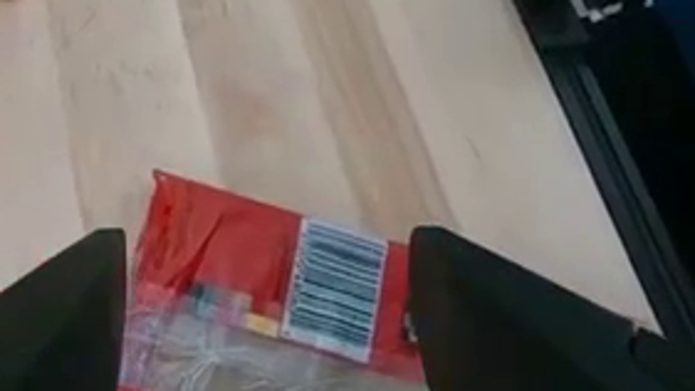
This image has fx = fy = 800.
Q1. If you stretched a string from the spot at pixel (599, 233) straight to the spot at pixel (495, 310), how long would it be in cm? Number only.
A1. 22.5

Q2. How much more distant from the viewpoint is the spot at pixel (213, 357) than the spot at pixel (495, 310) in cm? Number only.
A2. 13.2

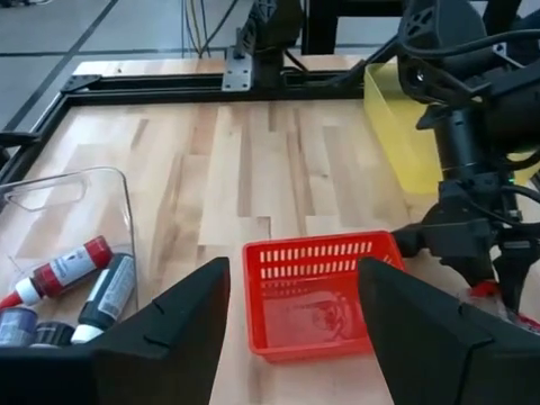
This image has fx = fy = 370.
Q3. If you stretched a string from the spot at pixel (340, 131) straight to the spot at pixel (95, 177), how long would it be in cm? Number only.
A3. 38.2

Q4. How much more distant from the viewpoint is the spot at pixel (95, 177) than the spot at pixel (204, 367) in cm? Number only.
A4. 44.4

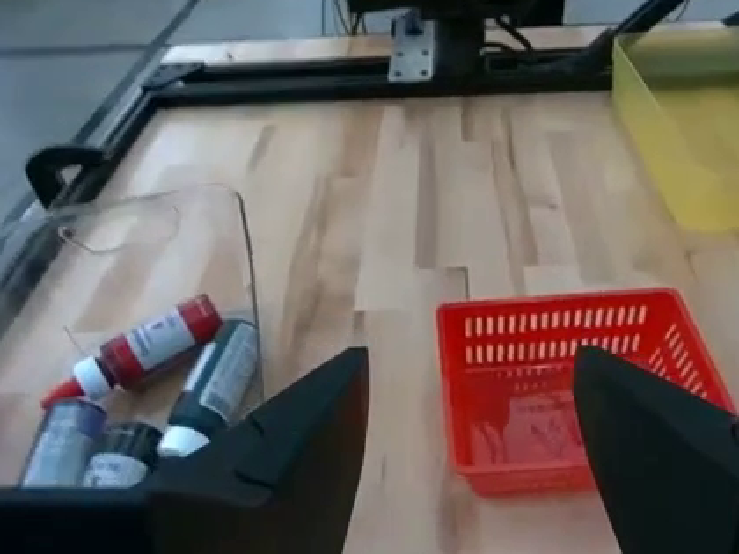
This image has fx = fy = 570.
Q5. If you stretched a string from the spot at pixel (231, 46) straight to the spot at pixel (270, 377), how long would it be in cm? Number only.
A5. 54.8

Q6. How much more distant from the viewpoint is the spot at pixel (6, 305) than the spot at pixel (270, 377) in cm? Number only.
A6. 7.4

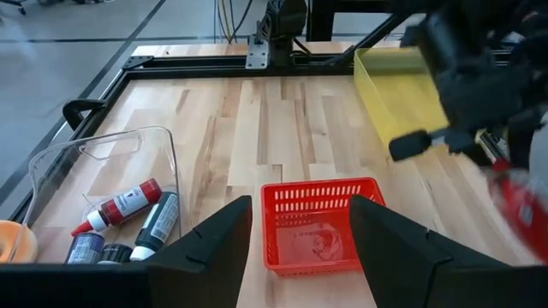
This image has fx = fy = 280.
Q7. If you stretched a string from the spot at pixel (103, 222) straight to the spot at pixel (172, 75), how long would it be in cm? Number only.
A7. 40.5

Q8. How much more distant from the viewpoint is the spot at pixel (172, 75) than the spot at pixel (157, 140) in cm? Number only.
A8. 14.8

